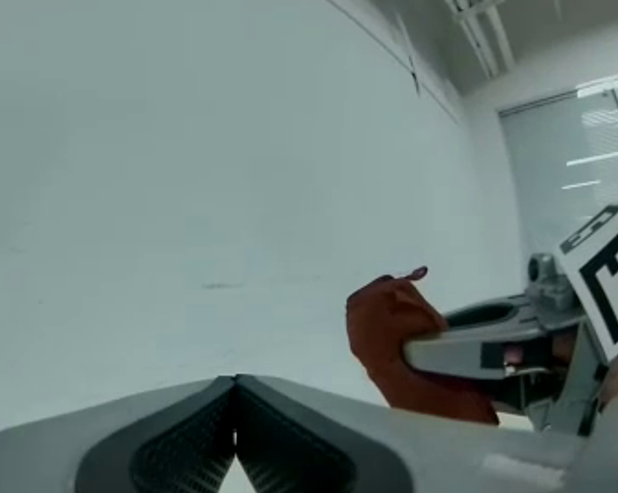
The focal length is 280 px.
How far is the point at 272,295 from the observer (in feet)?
1.96

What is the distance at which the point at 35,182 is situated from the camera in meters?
0.28

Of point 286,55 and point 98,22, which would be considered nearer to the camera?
point 98,22

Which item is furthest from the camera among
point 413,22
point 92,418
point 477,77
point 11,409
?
point 477,77

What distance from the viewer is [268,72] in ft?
2.18

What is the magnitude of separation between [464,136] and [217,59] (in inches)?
94.62

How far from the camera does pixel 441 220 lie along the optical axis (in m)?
1.44

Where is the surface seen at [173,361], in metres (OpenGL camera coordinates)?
(-0.231, -0.209, -0.427)

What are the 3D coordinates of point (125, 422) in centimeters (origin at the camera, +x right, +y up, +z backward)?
(-5.0, -5.2, -6.0)

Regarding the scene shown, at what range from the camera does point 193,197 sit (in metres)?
0.48

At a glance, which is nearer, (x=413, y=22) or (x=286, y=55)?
(x=286, y=55)

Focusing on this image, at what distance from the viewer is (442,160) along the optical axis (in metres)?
1.63

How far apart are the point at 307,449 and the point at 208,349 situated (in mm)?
469

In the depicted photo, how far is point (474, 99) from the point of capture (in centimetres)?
252.8

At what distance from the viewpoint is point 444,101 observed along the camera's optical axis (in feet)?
6.51

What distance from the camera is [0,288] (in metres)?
0.24

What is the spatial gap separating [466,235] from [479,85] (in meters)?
1.80

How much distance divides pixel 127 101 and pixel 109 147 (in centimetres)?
10.3

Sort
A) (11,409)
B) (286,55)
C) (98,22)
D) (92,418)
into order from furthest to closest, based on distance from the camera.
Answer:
(286,55), (98,22), (11,409), (92,418)

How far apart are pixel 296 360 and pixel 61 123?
683mm

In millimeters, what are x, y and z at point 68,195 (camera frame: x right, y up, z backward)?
(-368, 82, -323)

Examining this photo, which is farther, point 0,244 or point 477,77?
point 477,77

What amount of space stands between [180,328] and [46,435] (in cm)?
44.1
